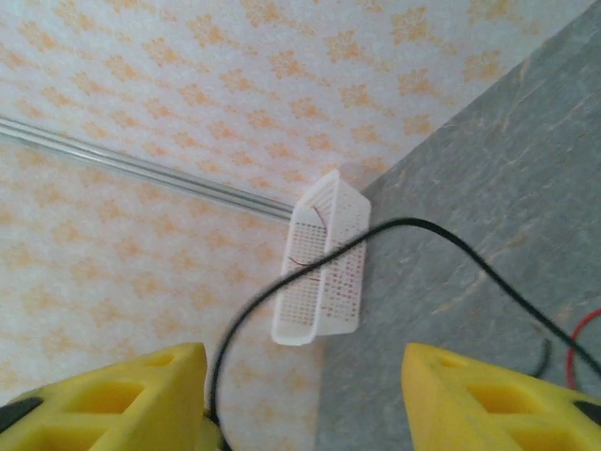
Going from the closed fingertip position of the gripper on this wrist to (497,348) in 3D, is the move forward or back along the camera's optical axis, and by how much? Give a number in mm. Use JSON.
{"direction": "forward", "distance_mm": 315}

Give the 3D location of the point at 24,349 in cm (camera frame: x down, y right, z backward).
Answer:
(23.4, -51.7, -67.3)

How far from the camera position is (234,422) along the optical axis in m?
0.763

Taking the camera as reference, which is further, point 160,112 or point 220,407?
point 220,407

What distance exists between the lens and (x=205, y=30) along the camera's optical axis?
0.525 m

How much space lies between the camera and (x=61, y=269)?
0.740 metres

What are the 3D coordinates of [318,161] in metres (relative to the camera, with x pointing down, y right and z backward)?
(-0.129, 0.031, -0.776)

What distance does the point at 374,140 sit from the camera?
27.20 inches

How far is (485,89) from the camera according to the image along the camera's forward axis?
545mm

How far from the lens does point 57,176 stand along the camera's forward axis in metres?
0.799

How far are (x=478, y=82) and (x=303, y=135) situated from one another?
0.313 metres

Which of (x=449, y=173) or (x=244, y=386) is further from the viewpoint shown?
(x=244, y=386)

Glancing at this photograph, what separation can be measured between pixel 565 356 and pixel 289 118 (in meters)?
0.531

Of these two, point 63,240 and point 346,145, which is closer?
point 346,145

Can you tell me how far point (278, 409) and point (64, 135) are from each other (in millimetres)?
767

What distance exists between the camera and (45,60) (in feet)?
2.014

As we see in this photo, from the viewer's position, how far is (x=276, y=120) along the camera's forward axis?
68.1 centimetres

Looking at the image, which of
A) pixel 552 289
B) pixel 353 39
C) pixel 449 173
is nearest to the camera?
pixel 552 289

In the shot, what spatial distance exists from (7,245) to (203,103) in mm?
485

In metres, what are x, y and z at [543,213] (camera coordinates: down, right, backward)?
(-0.010, 0.264, -0.402)

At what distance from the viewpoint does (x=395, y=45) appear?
50.5cm

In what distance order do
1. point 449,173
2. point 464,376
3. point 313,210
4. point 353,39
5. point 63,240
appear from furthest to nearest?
point 313,210, point 63,240, point 449,173, point 353,39, point 464,376

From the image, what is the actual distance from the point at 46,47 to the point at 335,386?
0.783m

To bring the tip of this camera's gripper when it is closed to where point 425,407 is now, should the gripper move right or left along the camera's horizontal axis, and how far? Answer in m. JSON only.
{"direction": "right", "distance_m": 0.026}

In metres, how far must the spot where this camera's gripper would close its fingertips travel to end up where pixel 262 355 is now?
0.794

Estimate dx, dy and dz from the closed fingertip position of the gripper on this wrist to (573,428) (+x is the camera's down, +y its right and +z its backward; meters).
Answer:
(-0.003, 0.042, 0.036)

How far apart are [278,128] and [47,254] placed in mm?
534
